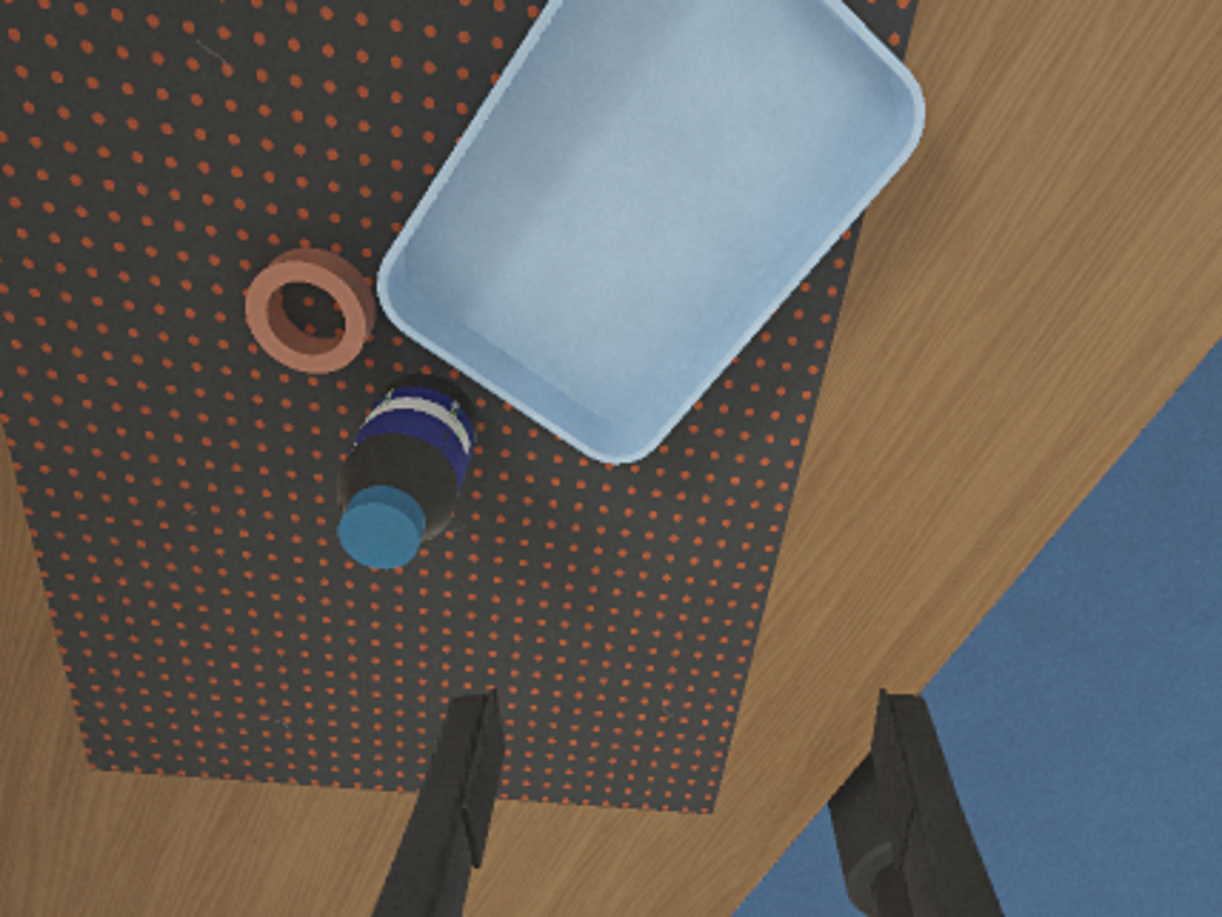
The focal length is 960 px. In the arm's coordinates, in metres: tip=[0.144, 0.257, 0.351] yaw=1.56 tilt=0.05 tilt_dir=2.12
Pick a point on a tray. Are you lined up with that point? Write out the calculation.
Tray: at (646, 204)
Spot straight below the gripper: (652, 174)
Error right in the image: about -0.003 m
Error up in the image: about -0.012 m
Image right, in the arm's axes = (cos(yaw), sin(yaw)) = (cos(1.56), sin(1.56)) = (0.011, 1.000)
Image up, in the arm's axes = (-sin(yaw), cos(yaw)) = (-1.000, 0.011)
Move = error right * image right + error up * image up = -0.003 * (0.011, 1.000) + (-0.012) * (-1.000, 0.011) = (0.012, -0.003) m
New position = tip + move = (0.144, 0.257) + (0.012, -0.003) = (0.156, 0.254) m
Distance to move = sqrt(0.012^2 + (-0.003)^2) = 0.012 m
Lined up (within 0.02 m)? 0.012 < 0.02, so yes
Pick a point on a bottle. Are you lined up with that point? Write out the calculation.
Bottle: at (406, 469)
Spot straight below the gripper: (652, 174)
Error right in the image: about -0.099 m
Error up in the image: about -0.094 m
Image right, in the arm's axes = (cos(yaw), sin(yaw)) = (cos(1.56), sin(1.56)) = (0.011, 1.000)
Image up, in the arm's axes = (-sin(yaw), cos(yaw)) = (-1.000, 0.011)
Move = error right * image right + error up * image up = -0.099 * (0.011, 1.000) + (-0.094) * (-1.000, 0.011) = (0.093, -0.100) m
New position = tip + move = (0.144, 0.257) + (0.093, -0.100) = (0.237, 0.157) m
Distance to move = sqrt(0.093^2 + (-0.100)^2) = 0.137 m
Lined up (within 0.02 m)? 0.137 >= 0.02, so no
